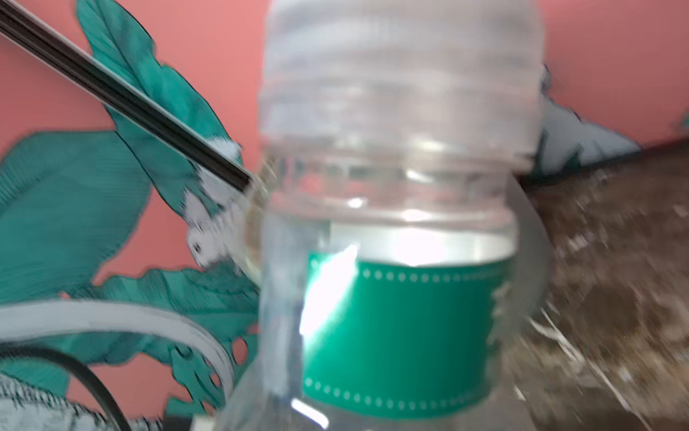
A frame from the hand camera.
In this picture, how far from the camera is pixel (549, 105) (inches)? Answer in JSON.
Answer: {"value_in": 17.7}
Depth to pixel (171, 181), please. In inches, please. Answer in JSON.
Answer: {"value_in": 27.6}
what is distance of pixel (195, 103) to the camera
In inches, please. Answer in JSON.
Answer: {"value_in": 25.8}
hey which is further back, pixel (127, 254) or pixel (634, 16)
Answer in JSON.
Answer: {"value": "pixel (127, 254)"}
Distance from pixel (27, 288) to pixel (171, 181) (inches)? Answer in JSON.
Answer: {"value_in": 10.2}
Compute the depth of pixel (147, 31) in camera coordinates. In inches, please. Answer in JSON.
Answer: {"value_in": 21.9}
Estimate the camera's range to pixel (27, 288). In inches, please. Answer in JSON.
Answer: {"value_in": 21.2}
